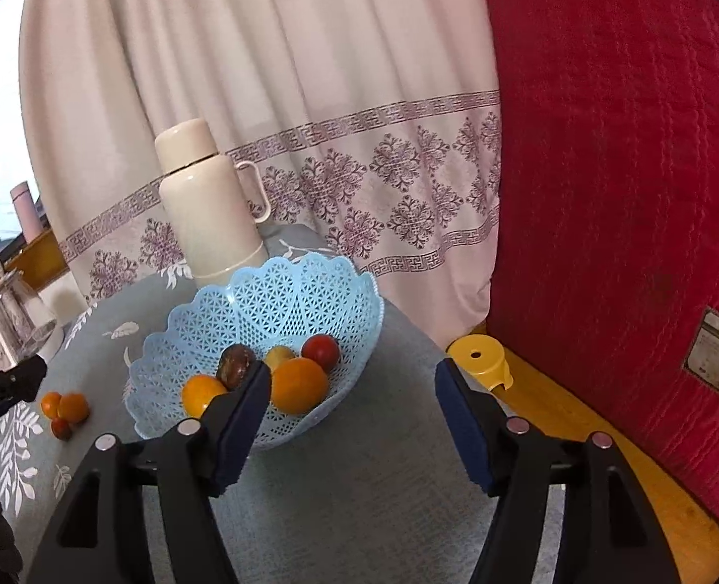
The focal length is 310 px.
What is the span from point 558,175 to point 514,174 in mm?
177

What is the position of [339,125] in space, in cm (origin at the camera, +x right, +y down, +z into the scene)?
(-4.6, -39.9, 66.6)

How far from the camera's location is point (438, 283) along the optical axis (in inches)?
36.31

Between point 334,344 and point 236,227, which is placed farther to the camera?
point 236,227

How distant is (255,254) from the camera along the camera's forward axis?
43.7 centimetres

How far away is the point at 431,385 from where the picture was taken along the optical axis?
0.653ft

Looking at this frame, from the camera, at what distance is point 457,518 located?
0.12 m

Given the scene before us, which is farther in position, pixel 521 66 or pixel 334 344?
pixel 521 66

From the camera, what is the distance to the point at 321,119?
0.64m

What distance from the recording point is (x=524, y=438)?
0.222 ft

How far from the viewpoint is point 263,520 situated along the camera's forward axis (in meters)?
0.14

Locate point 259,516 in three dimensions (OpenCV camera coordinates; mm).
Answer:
(-57, 132, 140)

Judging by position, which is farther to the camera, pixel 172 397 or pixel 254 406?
pixel 172 397

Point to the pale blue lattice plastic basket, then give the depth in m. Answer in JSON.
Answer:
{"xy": [275, 299], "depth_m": 0.306}

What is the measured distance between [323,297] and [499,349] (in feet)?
2.90

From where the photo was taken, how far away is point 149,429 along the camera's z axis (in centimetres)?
15.5

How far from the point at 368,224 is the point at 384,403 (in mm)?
656

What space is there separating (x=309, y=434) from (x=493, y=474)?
0.492ft
